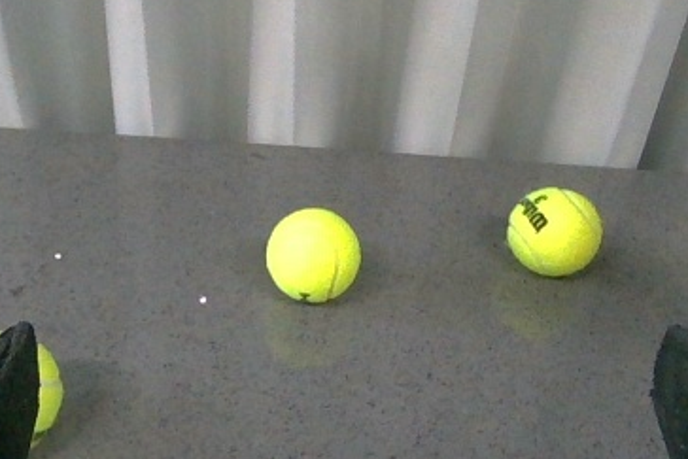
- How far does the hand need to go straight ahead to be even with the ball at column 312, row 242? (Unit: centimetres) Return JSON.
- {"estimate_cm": 36.1}
